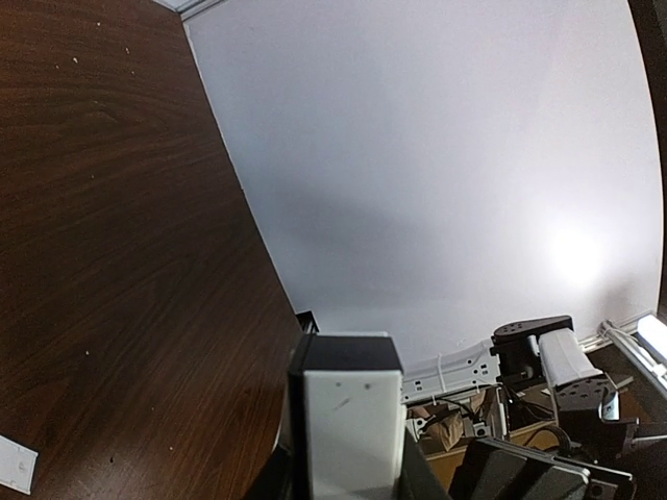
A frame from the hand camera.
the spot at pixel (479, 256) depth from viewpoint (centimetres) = 70.3
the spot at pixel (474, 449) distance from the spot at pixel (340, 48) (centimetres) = 66.3
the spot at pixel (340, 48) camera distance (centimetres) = 58.4
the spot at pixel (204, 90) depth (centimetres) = 56.3
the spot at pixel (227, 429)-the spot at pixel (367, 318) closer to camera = spot at pixel (227, 429)
